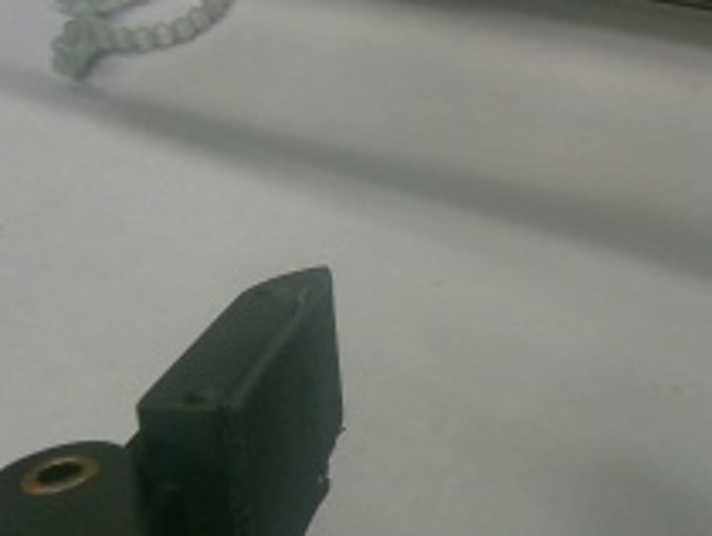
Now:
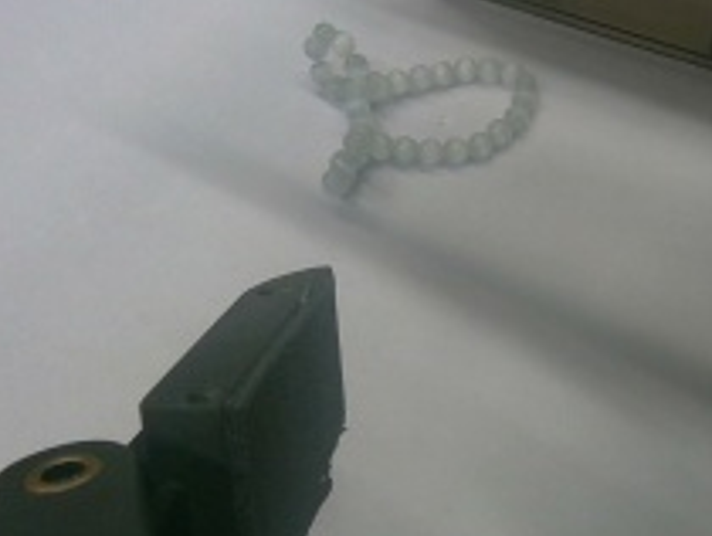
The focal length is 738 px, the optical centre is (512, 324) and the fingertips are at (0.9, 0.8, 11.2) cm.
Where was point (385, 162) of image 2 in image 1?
[111, 50]
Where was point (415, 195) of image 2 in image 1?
[135, 70]
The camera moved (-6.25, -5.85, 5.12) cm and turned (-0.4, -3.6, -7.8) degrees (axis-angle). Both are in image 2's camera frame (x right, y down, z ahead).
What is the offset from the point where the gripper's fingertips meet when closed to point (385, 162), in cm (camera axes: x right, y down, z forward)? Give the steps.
In image 1: (111, 50)
Lens distortion: small
With the camera's turn undone = (111, 50) rotated by (0.4, 3.6, 7.8) degrees = (208, 5)
Disparity in x = 208 - 385 = -177 px
Pixels from centre = 208 - 512 = -304 px
Depth = (focal length · move right - pixels from centre · move ahead) / disparity = (738 · (-6.25) - (-304) · 5.12) / (-177) = (-4612.5 - (-1556.48)) / (-177) = -3056.02 / (-177) = 17.3 cm
Right of the camera = (x - centre x) · depth / focal length = (385 - 512) · 17.3 / 738 = -3.0 cm
Down from the camera = (y - centre y) · depth / focal length = (162 - 324) · 17.3 / 738 = -3.8 cm
Offset = (right, down, depth) - fingertips = (-3.0, -3.8, 17.3) - (0.9, 0.8, 11.2) = (-3.9, -4.6, 6.1) cm
Between the fingers? no
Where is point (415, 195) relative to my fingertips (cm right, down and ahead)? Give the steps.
In image 1: (135, 70)
Lens distortion: small
With the camera's turn undone = (135, 70) rotated by (0.4, 3.6, 7.8) degrees = (228, 27)
Disparity in x = 228 - 415 = -187 px
Pixels from centre = 228 - 512 = -284 px
Depth = (focal length · move right - pixels from centre · move ahead) / disparity = (738 · (-6.25) - (-284) · 5.12) / (-187) = (-4612.5 - (-1454.08)) / (-187) = -3158.42 / (-187) = 16.9 cm
Right of the camera = (x - centre x) · depth / focal length = (415 - 512) · 16.9 / 738 = -2.2 cm
Down from the camera = (y - centre y) · depth / focal length = (195 - 324) · 16.9 / 738 = -3.0 cm
Offset = (right, down, depth) - fingertips = (-2.2, -3.0, 16.9) - (0.9, 0.8, 11.2) = (-3.1, -3.8, 5.7) cm
Between the fingers? no
